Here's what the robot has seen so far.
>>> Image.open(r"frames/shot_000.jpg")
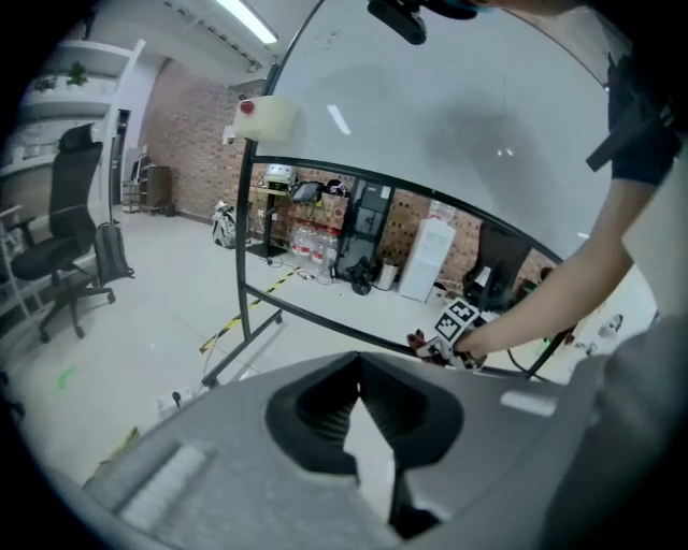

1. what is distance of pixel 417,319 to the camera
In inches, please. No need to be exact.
49 in
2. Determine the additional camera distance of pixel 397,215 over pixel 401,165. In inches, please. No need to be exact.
53 in
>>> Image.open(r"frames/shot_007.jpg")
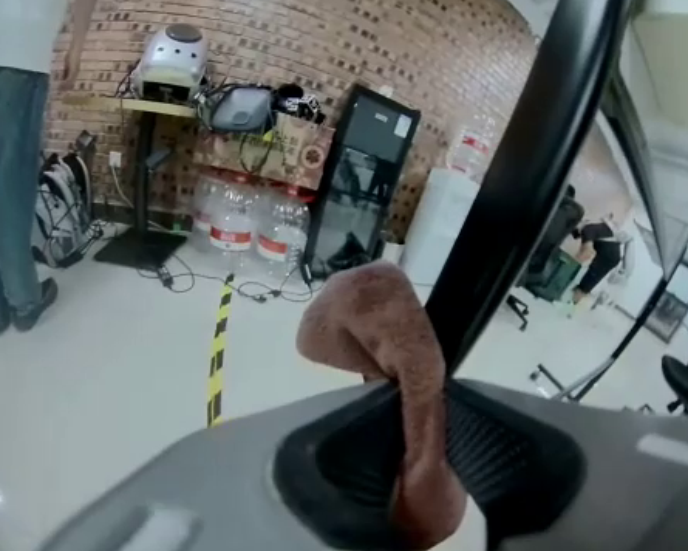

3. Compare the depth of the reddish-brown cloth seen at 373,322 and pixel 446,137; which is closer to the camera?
the reddish-brown cloth seen at 373,322
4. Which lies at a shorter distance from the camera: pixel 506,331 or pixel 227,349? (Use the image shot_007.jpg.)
pixel 227,349
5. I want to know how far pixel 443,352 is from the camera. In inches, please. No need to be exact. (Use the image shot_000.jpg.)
13 in
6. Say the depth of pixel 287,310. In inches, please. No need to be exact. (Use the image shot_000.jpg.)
20 in
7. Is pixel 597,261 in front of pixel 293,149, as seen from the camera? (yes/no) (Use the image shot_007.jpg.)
no
